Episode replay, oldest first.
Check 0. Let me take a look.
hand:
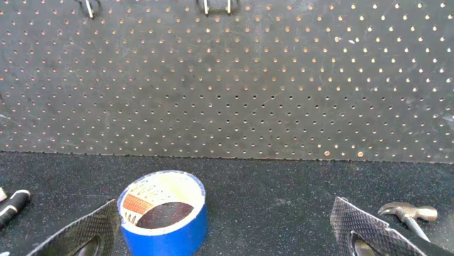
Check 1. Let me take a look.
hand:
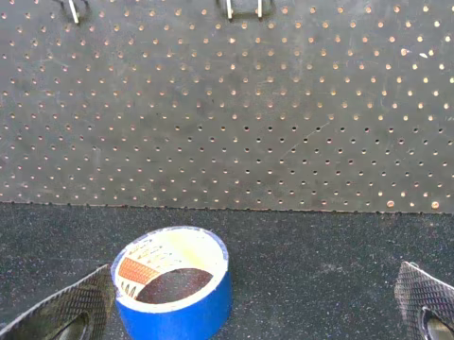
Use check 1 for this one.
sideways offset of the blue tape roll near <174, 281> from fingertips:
left by 7.8 centimetres
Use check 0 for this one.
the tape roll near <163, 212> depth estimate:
28.8 centimetres
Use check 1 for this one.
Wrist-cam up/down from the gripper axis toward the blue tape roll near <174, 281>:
down
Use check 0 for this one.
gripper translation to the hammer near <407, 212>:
right by 20.7 centimetres, down by 13.5 centimetres, forward by 12.0 centimetres
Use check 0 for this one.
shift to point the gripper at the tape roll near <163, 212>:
left by 8.0 centimetres, down by 15.3 centimetres
